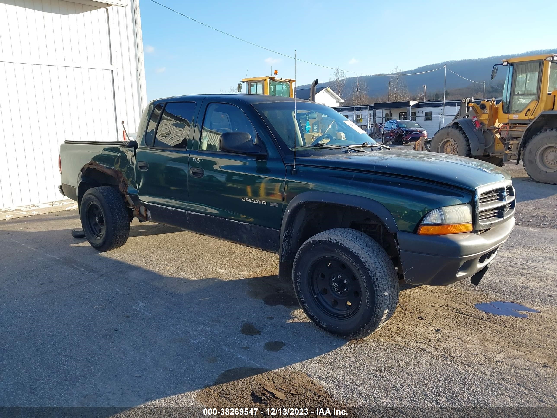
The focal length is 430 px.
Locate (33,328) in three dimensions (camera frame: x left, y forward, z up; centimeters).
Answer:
(210, 371, -102)

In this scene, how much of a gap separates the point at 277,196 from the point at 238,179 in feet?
1.65

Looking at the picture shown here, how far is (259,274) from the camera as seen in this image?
16.3 ft

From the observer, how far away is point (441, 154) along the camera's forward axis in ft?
14.1

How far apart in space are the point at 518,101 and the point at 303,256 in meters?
11.4

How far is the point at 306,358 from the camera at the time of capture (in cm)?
319

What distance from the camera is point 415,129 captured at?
27016mm

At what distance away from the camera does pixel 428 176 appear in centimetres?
324

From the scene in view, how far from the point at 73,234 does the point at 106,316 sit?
3.19m

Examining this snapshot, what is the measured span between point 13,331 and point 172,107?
9.10 ft

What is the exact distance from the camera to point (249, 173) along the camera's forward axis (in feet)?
13.3

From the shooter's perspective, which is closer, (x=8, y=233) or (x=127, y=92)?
(x=8, y=233)

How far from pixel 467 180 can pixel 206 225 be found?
254 cm

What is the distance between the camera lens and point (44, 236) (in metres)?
6.82

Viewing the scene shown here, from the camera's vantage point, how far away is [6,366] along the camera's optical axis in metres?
3.13

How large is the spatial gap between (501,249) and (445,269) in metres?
3.25

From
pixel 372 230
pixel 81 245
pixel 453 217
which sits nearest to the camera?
pixel 453 217

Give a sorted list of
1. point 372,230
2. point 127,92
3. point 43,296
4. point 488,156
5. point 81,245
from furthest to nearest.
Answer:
1. point 488,156
2. point 127,92
3. point 81,245
4. point 43,296
5. point 372,230

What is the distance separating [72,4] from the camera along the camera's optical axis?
8.94 metres

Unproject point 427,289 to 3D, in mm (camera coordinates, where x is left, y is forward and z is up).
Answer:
(-1557, 4523, -840)

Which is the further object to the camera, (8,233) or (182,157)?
(8,233)

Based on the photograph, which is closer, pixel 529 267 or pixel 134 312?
pixel 134 312

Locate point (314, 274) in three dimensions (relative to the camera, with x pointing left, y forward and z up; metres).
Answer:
(-0.30, 3.61, -0.55)
